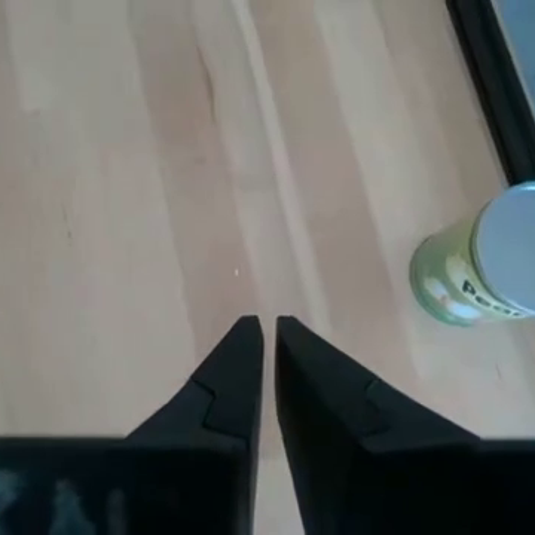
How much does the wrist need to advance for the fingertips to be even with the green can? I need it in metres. 0.128 m
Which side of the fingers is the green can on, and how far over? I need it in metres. right: 0.138 m
